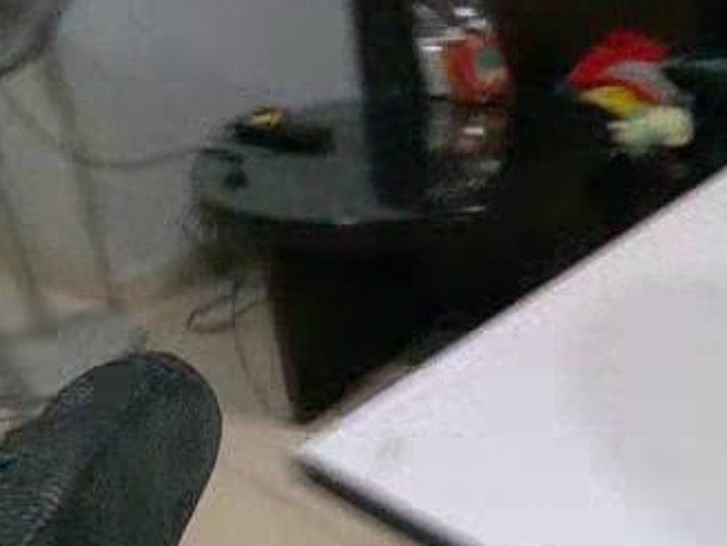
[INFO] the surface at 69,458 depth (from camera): 7.3 centimetres
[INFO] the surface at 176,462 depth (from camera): 8.9 centimetres
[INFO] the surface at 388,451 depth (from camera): 35.7 centimetres
